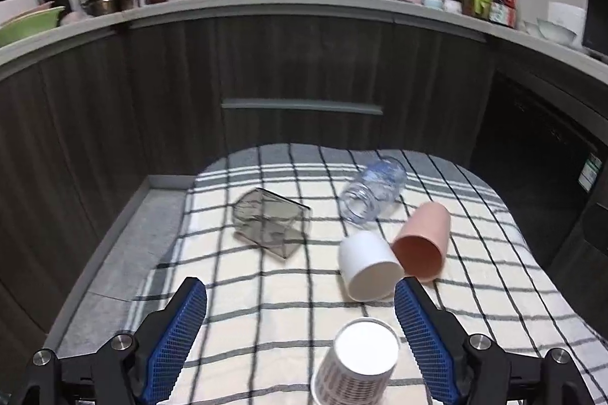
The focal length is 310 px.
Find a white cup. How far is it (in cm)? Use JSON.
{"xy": [369, 267], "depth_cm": 31.7}
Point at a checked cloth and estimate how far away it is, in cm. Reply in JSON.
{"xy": [254, 311], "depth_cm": 33.7}
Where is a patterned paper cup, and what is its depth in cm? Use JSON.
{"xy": [356, 369], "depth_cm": 19.4}
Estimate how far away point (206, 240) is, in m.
0.429
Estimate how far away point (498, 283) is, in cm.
36.5
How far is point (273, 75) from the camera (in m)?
1.015
